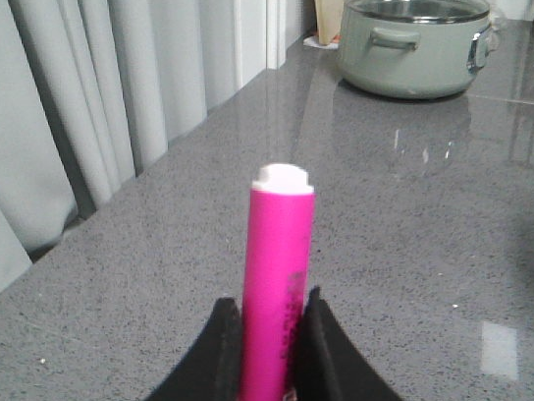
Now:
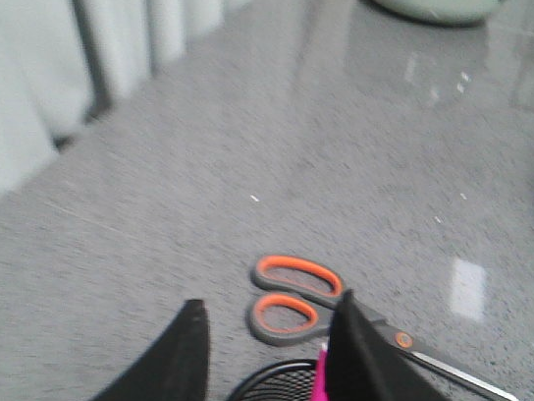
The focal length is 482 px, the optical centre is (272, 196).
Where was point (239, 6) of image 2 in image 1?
[222, 102]
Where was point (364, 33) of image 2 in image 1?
[343, 116]
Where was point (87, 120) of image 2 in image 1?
[65, 227]
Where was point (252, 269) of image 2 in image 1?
hidden
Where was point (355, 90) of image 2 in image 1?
[332, 173]
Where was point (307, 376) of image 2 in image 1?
out of view
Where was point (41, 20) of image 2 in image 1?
[14, 142]
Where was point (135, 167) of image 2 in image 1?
[106, 272]
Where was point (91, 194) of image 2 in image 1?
[59, 303]
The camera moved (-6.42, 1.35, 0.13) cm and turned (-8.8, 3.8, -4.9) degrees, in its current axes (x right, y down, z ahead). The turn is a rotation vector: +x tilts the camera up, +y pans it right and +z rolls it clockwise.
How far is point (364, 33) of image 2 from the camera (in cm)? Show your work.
Same point in image 1: (343, 116)
Lens distortion: small
With the camera's turn undone = (343, 116) rotated by (8.8, -3.8, 4.9) degrees = (323, 44)
Disparity in x = 323 − 364 = -41 px
Pixels from centre = 323 − 272 = 51 px
Depth = (focal length × move right − pixels from centre × move ahead) / disparity = (482 × (-6.42) − 51 × 0.13) / (-41) = (-3094.44 − 6.63) / (-41) = -3101.07 / (-41) = 75.6 cm
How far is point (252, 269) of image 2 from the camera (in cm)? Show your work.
Same point in image 1: hidden, so can't triangulate
Estimated depth ≈ 38.5 cm
